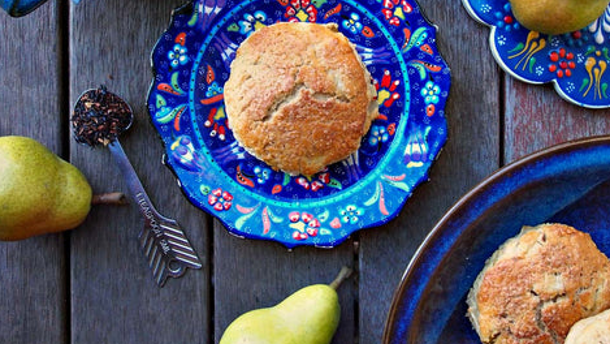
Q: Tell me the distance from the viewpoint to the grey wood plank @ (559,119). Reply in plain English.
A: About 552 millimetres from the camera.
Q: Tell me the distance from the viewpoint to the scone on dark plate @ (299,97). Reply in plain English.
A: About 520 millimetres from the camera.
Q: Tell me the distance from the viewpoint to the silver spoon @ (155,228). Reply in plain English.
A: About 551 millimetres from the camera.
